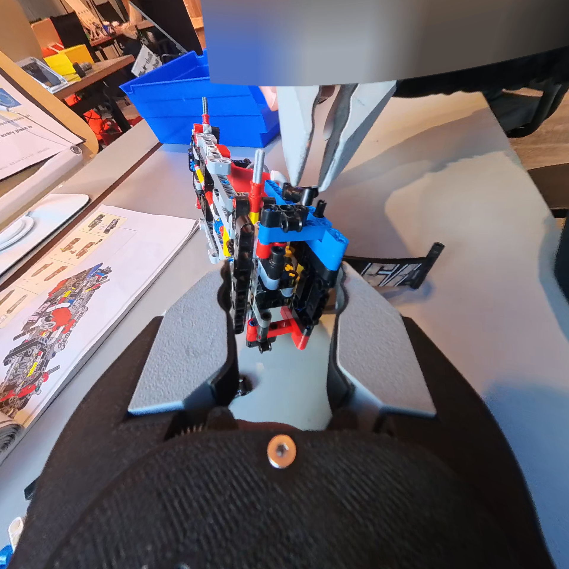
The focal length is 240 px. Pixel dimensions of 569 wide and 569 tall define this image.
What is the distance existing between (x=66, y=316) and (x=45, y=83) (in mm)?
1993

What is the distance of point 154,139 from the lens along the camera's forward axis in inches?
21.01

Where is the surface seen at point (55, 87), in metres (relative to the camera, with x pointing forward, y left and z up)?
(1.370, 1.312, 1.132)

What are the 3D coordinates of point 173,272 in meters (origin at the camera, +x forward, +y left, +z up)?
(0.261, 0.122, 0.013)

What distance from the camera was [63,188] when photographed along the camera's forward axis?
461 millimetres

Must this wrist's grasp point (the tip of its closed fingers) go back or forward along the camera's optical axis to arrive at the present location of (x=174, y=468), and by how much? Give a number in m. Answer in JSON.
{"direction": "back", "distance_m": 0.105}

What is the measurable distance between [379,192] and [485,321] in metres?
0.175

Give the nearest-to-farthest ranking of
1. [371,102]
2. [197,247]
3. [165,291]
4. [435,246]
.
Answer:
1. [371,102]
2. [435,246]
3. [165,291]
4. [197,247]

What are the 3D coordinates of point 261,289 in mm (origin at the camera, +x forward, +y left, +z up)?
(128, 12, -2)

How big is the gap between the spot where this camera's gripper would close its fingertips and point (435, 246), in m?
0.111

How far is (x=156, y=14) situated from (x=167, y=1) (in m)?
0.181

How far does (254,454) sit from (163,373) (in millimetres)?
37

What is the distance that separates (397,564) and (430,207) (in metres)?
0.281

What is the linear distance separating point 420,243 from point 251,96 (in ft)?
1.013

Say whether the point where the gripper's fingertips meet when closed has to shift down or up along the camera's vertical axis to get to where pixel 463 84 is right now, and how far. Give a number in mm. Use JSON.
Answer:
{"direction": "up", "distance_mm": 202}

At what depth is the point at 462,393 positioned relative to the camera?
6.5 cm

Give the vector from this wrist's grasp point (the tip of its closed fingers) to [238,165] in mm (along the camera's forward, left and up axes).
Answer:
(27, 34, 74)

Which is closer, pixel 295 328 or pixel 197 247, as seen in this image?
pixel 295 328

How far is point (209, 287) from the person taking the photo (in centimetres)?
10.6

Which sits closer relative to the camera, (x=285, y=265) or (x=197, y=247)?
(x=285, y=265)

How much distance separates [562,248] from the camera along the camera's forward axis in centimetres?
18.8

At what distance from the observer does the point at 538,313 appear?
167mm

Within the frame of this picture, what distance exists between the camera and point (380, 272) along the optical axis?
0.172 meters

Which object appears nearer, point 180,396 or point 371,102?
point 180,396

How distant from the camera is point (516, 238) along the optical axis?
0.680 ft

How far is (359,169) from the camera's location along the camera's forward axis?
0.315 meters

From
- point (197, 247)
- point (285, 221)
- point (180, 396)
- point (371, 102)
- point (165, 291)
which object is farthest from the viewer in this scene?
point (197, 247)
